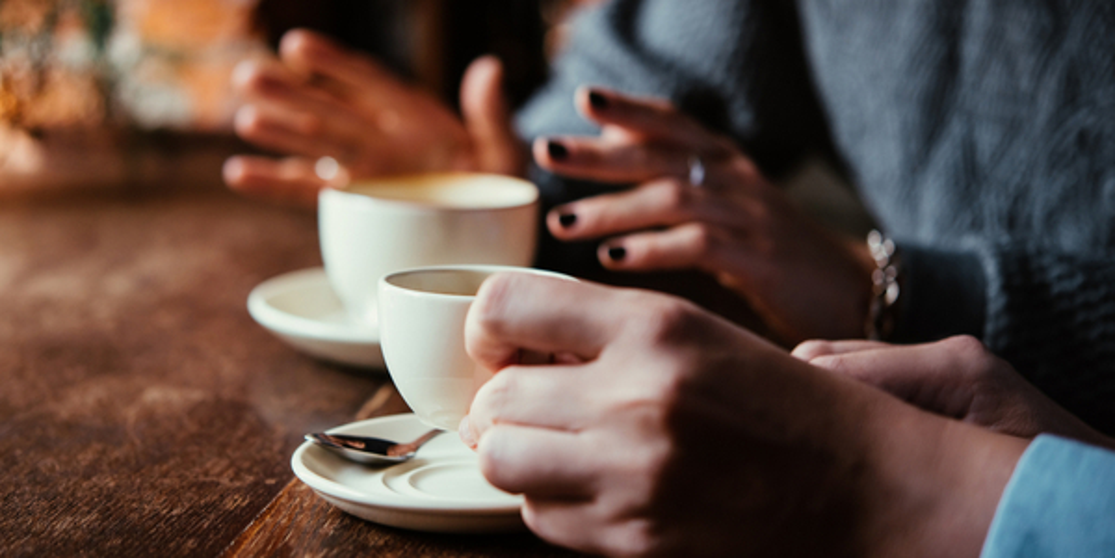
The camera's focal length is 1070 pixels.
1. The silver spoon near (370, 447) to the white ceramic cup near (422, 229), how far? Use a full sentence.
The silver spoon near (370, 447) and the white ceramic cup near (422, 229) sit about 13.8 centimeters from each other.
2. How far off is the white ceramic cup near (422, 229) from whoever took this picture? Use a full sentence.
The camera is separated from the white ceramic cup near (422, 229) by 50.4 centimeters.
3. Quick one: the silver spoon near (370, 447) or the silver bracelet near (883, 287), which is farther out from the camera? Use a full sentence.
Between the silver bracelet near (883, 287) and the silver spoon near (370, 447), the greater distance from the camera belongs to the silver bracelet.
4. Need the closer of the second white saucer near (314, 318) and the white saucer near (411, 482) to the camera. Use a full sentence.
Depth-wise, of the second white saucer near (314, 318) and the white saucer near (411, 482), the nearer is the white saucer.
